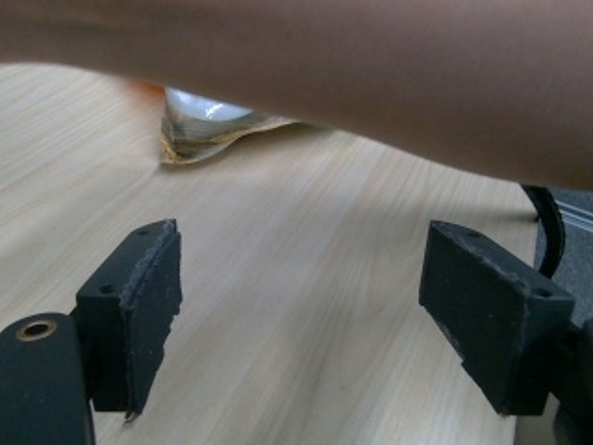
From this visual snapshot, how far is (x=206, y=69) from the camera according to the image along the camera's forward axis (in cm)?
13.4

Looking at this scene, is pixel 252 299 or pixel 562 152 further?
pixel 252 299

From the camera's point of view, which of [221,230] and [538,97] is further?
[221,230]

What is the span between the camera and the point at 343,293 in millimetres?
205

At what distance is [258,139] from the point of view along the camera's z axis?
287 mm

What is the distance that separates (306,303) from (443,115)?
10.6 cm

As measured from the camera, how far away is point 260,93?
0.139 metres

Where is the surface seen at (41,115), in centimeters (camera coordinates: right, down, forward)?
(-18.8, -7.9, 28.0)

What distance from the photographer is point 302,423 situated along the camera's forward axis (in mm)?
160

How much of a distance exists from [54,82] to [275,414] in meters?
0.309

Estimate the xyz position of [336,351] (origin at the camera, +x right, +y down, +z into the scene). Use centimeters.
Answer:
(1.8, 5.8, 18.3)

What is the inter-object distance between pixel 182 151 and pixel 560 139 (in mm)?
199

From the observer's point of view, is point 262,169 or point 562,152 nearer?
point 562,152

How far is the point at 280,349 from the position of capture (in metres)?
0.180

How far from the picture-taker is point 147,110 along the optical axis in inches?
11.72

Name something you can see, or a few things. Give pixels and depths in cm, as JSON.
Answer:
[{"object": "forearm", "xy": [393, 75], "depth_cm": 13.1}]

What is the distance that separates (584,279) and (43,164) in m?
1.248

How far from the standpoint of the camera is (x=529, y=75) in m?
0.132
